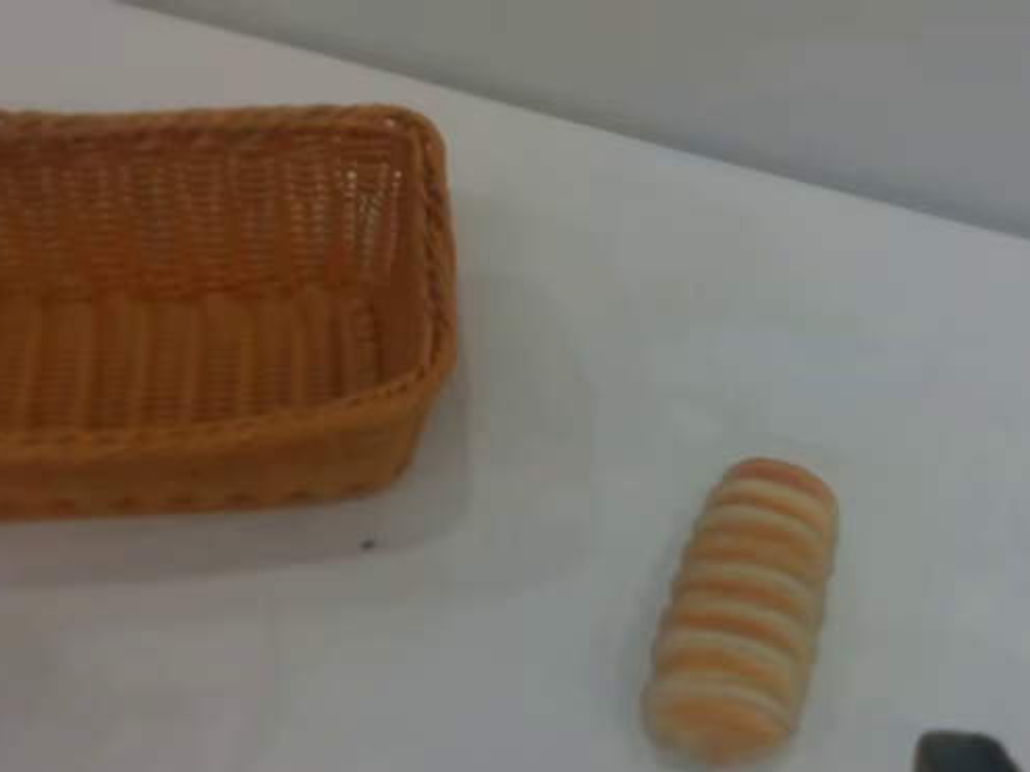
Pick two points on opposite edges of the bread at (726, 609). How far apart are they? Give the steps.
Physical size ≈ 6.1 cm
Edges: (671, 597), (817, 630)
Size in pixels = √((817 − 671)² + (630 − 597)²) = 150 px
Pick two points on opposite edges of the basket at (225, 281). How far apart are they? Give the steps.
Physical size ≈ 18.3 cm
Edges: (223, 111), (223, 507)
Size in pixels = 507 − 111 = 396 px
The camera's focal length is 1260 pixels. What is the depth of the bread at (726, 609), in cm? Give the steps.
Depth = focal length × physical size ÷ size in pixels = 1260 × 6.1 ÷ 150 = 51.2 cm
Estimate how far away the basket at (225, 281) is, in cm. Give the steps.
Depth = focal length × physical size ÷ size in pixels = 1260 × 18.3 ÷ 396 = 58.2 cm
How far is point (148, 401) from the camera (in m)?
0.58
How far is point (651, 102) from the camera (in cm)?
76.7
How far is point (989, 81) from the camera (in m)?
0.69
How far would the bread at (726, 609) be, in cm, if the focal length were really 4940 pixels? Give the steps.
Depth = focal length × physical size ÷ size in pixels = 4940 × 6.1 ÷ 150 = 200.9 cm
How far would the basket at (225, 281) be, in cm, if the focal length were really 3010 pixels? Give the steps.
Depth = focal length × physical size ÷ size in pixels = 3010 × 18.3 ÷ 396 = 139.1 cm
